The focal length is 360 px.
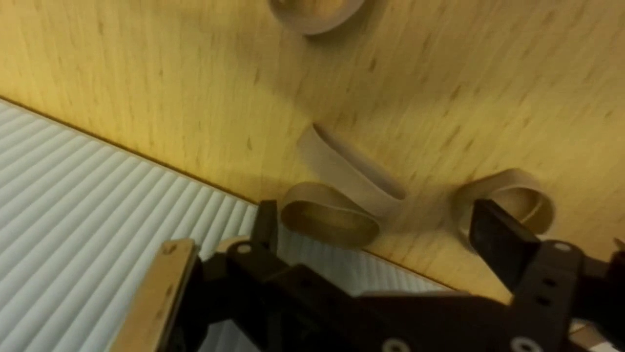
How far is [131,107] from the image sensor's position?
16.4cm

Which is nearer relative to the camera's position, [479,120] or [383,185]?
[479,120]

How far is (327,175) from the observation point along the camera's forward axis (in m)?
0.166

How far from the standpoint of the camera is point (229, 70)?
14.7cm

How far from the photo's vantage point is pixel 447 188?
165 millimetres

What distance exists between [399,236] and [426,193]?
0.102 ft

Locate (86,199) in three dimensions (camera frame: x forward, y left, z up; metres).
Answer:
(0.146, 0.092, -0.010)

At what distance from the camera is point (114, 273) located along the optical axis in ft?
0.423

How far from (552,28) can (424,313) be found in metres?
0.104

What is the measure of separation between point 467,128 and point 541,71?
0.103ft

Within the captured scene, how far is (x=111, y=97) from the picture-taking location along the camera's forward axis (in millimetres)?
163

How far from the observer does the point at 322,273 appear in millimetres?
172

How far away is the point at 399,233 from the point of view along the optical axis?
186mm

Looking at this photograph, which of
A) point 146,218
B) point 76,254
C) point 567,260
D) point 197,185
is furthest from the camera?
point 197,185

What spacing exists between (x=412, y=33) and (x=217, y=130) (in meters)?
0.092

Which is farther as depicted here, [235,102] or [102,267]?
[235,102]

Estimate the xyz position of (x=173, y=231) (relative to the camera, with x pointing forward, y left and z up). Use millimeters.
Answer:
(152, 59, -24)

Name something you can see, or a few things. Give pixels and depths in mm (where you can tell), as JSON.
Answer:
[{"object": "flatter band", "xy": [342, 168]}, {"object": "tan rubber band", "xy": [313, 192]}, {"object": "white bin", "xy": [97, 214], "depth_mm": 143}]
